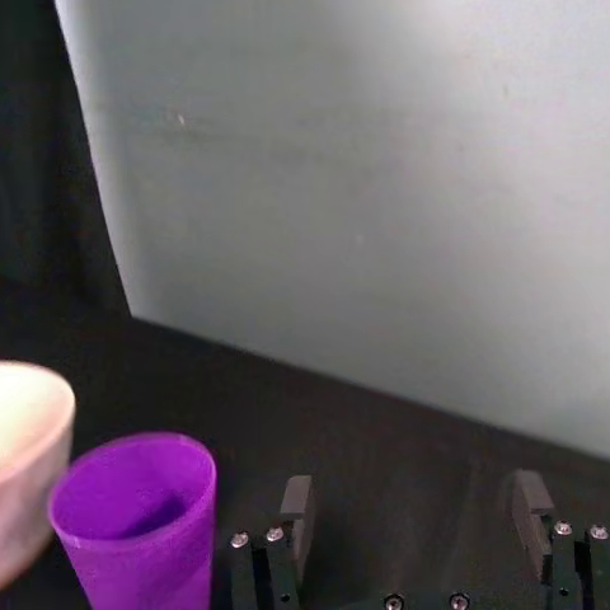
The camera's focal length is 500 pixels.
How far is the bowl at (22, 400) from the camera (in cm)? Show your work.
Real size ~ 11.3 cm
Edge pixels: (24, 364), (24, 569)
Size in pixels = 569 - 364 = 205 px
Distance from the camera = focal length * real size / size in pixels = 500 * 11.3 / 205 = 27.6 cm
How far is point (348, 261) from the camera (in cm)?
75.5
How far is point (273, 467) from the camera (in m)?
0.35
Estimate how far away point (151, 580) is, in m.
0.19
